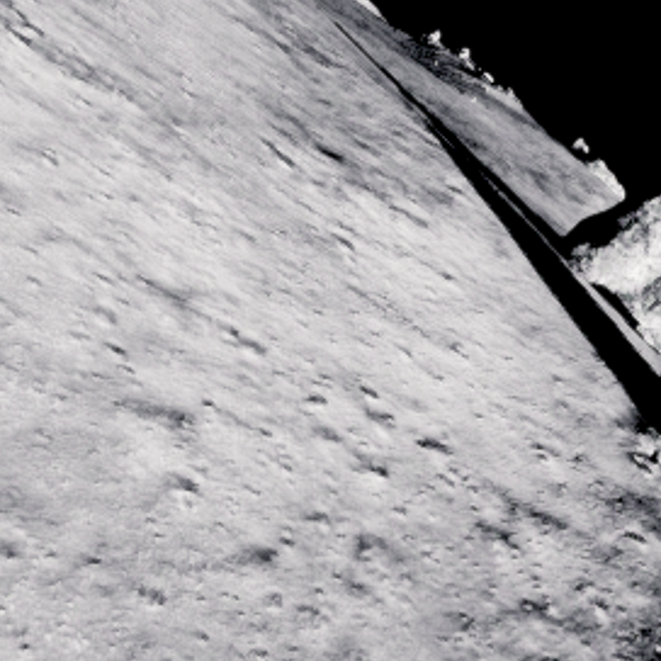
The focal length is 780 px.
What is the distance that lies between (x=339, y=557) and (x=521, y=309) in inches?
718

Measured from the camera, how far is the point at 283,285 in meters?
19.5

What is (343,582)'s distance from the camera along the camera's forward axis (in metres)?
14.5

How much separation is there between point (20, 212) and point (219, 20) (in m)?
16.3

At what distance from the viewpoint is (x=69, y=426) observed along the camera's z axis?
12.1 meters

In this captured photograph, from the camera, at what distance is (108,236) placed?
1551 cm

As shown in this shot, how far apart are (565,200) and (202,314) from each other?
67.5 m

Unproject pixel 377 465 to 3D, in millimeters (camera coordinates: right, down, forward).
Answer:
(1105, 2994, 17669)

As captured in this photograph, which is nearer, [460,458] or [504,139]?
[460,458]

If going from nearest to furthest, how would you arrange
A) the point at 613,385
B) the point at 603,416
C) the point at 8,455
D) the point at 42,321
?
the point at 8,455 → the point at 42,321 → the point at 603,416 → the point at 613,385

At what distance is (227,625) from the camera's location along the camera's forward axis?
11999mm

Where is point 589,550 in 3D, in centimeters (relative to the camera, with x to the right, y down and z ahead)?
(714, 598, 2144)

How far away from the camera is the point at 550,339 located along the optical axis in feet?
100

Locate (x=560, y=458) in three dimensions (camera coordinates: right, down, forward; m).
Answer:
(7.17, 3.90, 24.14)

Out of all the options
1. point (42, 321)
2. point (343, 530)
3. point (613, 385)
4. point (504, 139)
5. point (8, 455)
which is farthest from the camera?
point (504, 139)

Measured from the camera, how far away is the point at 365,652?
13795 millimetres

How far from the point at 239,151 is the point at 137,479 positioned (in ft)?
40.0

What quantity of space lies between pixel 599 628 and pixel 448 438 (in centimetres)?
580

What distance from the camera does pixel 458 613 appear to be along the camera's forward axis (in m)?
16.2

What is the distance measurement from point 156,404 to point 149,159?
7.13m

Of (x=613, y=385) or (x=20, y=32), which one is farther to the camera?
(x=613, y=385)

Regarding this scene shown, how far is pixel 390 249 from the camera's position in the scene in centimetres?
2565
